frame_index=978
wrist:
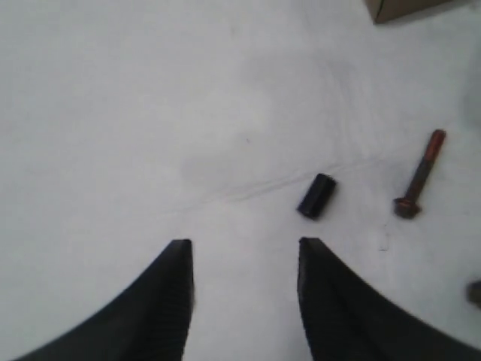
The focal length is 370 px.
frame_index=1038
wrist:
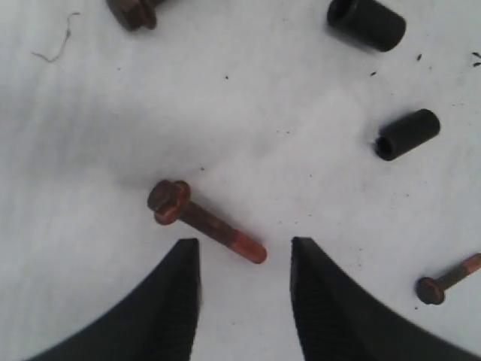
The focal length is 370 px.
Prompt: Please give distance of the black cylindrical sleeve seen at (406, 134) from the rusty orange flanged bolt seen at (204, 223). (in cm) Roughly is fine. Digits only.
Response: 12

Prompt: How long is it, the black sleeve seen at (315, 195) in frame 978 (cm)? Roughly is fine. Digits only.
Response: 4

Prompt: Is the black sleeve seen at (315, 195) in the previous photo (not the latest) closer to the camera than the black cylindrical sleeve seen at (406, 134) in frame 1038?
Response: No

